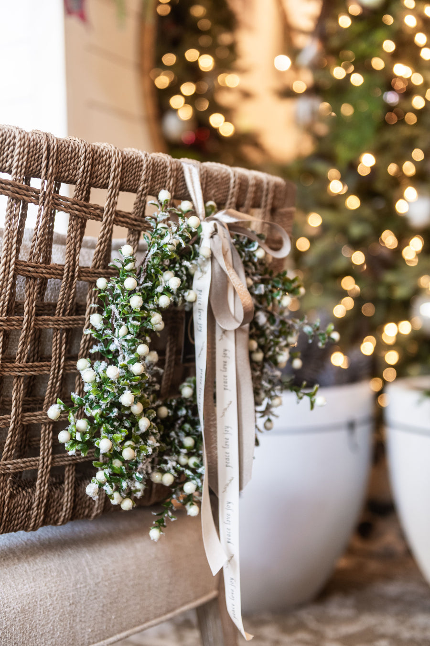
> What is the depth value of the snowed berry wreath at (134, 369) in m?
approx. 0.827 m
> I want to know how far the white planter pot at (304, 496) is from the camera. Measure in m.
approx. 1.506 m
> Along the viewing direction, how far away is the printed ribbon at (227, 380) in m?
approx. 0.924 m
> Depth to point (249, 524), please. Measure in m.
approx. 1.498 m
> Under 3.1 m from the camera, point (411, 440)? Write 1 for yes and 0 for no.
1
